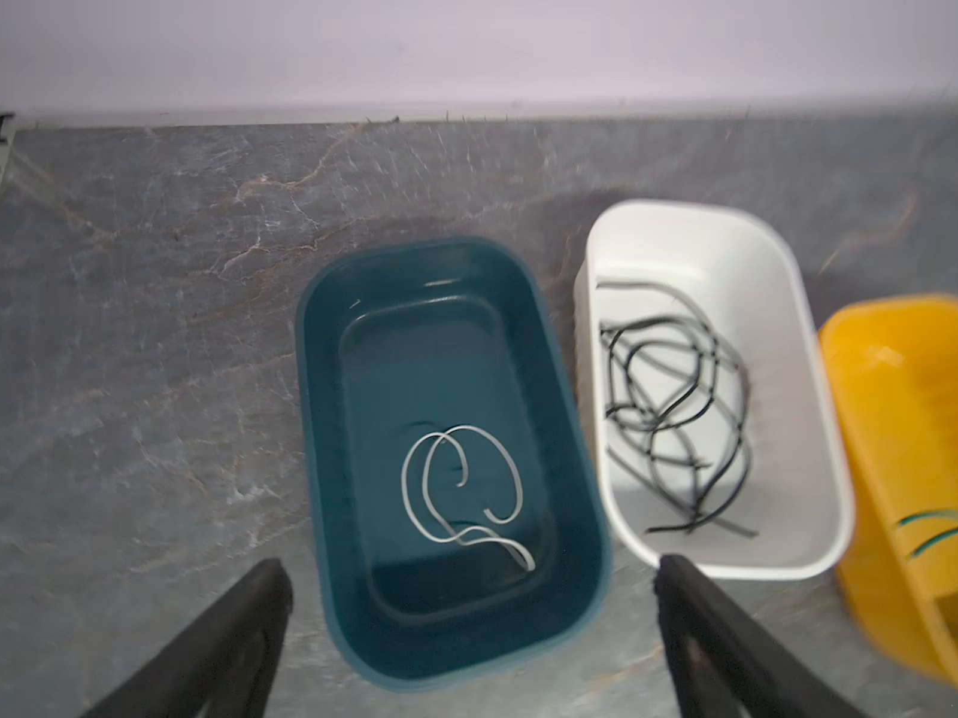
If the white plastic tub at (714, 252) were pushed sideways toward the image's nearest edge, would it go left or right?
right
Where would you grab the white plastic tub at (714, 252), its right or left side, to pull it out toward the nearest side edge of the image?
right
